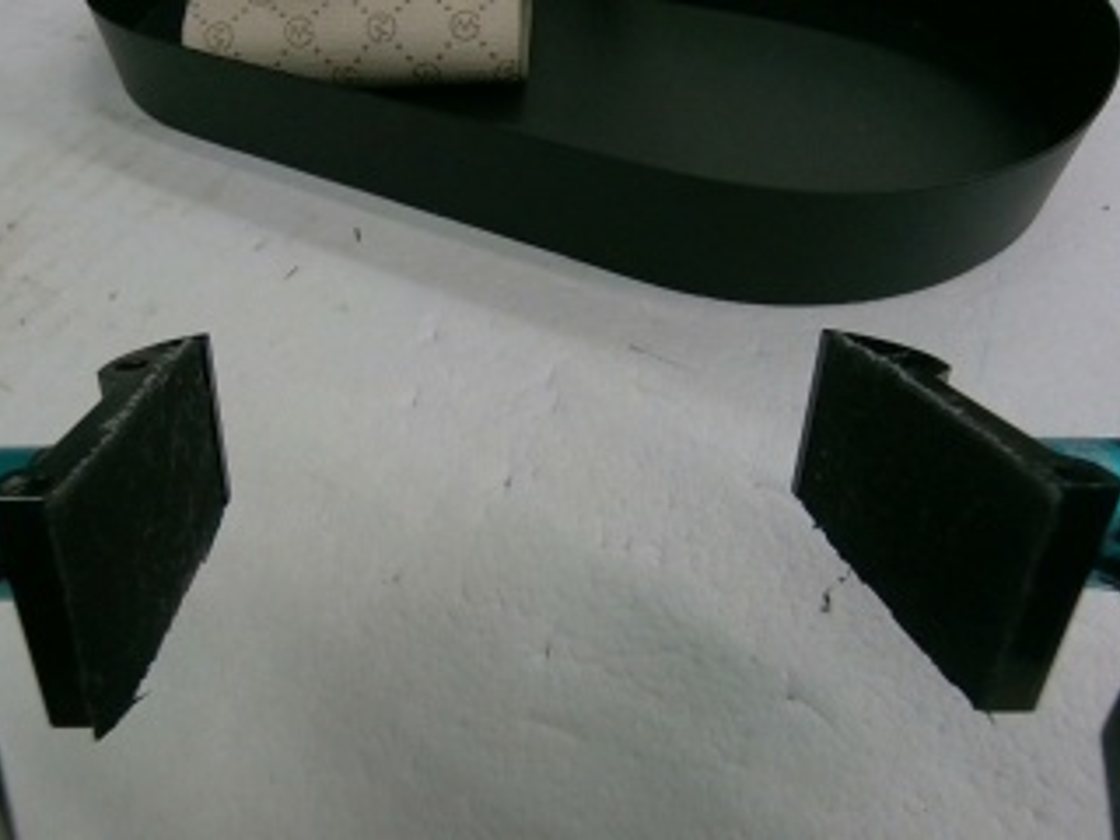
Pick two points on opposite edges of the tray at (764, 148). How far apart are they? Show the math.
Real span: about 19.5 cm
Edges: (246, 152), (1072, 152)
Span in pixels = 1072 - 246 = 826 px
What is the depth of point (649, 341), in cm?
16.3
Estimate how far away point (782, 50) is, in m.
0.233
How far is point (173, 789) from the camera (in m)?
0.113
